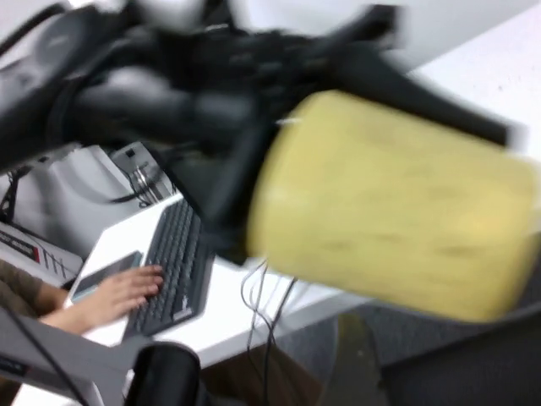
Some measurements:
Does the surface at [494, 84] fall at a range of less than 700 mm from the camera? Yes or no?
no
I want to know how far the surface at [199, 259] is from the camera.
approximately 895 mm
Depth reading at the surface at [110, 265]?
approximately 1110 mm
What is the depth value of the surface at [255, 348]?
approximately 95 mm
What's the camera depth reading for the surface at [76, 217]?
approximately 1952 mm
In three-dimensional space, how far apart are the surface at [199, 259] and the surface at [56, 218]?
approximately 1271 mm
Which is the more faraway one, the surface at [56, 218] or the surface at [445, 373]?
the surface at [56, 218]
